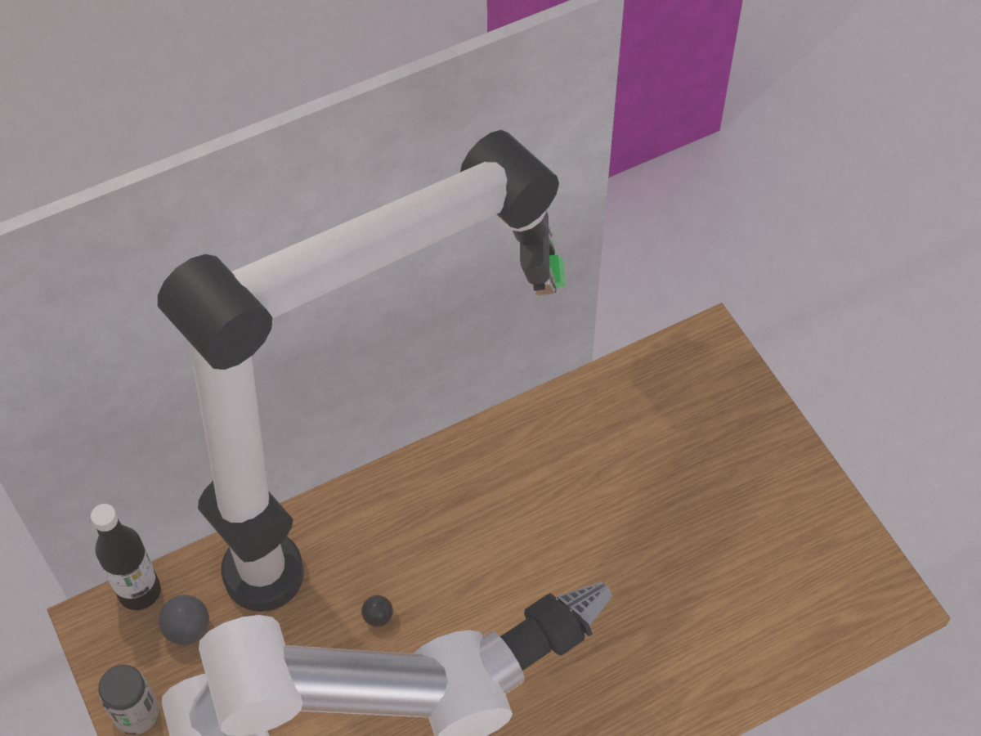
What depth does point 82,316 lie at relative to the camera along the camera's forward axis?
230.4 cm

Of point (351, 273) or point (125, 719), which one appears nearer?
point (351, 273)

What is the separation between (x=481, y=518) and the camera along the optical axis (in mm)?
2239

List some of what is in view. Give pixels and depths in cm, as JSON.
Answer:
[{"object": "jar", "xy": [128, 699], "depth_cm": 199.5}]

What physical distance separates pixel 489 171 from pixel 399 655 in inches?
23.25

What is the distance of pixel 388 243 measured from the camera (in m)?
1.796

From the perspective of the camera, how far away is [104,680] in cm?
200.9

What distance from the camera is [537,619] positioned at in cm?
197.3

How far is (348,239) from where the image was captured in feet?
5.788

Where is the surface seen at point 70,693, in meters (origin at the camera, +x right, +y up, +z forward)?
(-0.807, -0.625, 3.064)

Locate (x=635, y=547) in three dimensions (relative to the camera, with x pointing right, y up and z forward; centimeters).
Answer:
(20.2, -24.9, 221.4)

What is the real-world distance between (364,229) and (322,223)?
636mm

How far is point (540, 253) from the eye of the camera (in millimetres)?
2048

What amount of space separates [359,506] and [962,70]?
90.62 inches

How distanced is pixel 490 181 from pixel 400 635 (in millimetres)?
645

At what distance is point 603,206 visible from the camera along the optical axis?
9.018 feet

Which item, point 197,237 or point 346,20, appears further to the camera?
point 346,20

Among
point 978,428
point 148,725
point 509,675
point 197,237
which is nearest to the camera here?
point 509,675
